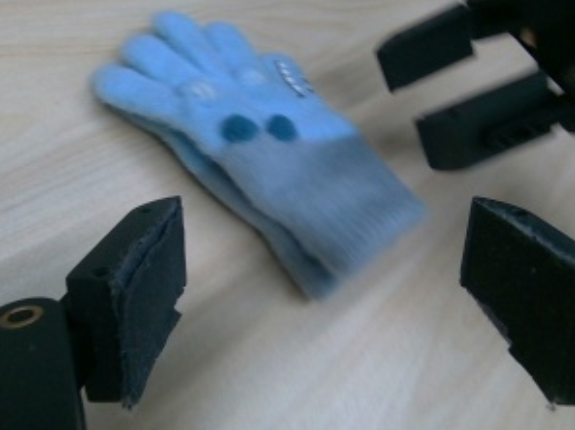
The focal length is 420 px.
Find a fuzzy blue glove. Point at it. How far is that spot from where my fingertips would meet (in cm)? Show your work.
Where the fingertips would meet: at (324, 225), depth ≈ 11.4 cm
Fuzzy blue glove: at (281, 157), depth ≈ 15.7 cm
Forward = object depth - fingertip depth = 15.7 - 11.4 = 4.3 cm
Right of the fingertips ≈ -1.2 cm
Down from the fingertips ≈ -2.2 cm
Total distance = √(forward² + right² + down²) = √(4.3² + (-1.2)² + (-2.2)²) = 5.0 cm
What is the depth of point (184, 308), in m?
0.138
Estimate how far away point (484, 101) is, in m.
0.130
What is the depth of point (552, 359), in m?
0.073
